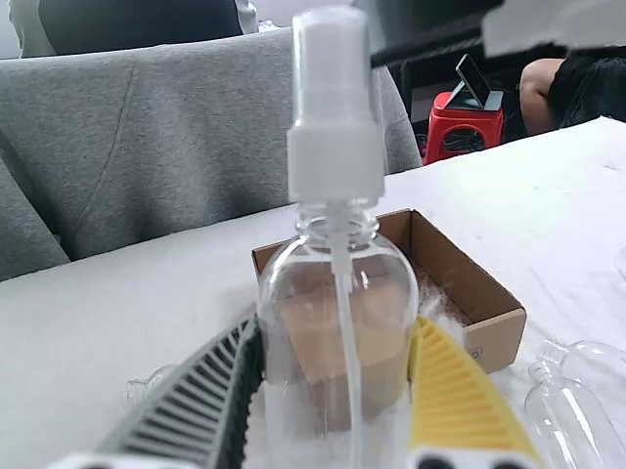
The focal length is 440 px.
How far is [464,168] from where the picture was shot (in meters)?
0.55

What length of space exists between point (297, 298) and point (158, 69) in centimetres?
39.7

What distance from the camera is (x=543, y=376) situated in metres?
0.30

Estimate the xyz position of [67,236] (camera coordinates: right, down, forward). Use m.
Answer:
(-0.272, 0.006, 0.515)

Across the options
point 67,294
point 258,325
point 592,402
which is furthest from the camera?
point 67,294

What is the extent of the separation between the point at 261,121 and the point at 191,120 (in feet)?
0.25

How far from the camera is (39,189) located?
1.569 ft

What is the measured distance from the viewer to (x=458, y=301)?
33.6cm

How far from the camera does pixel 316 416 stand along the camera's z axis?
11.3 centimetres

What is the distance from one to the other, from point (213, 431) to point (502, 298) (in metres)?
0.25

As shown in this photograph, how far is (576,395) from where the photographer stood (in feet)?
0.93

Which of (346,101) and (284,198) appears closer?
(346,101)

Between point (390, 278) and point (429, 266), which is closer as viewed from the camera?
point (390, 278)

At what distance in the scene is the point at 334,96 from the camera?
8.9 centimetres

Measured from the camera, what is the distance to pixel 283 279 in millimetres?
109

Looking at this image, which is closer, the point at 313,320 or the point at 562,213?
the point at 313,320

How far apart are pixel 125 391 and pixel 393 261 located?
11.20 inches

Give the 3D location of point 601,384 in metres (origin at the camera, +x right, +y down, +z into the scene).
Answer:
(0.194, 0.100, 0.289)

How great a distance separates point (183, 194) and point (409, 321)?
1.439 ft

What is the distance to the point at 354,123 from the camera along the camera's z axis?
0.09m

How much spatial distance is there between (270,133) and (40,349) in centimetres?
30.9

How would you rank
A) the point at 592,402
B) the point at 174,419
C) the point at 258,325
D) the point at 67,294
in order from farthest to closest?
the point at 67,294, the point at 592,402, the point at 258,325, the point at 174,419

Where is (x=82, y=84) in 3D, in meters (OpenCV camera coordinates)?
(-0.209, -0.139, 0.423)
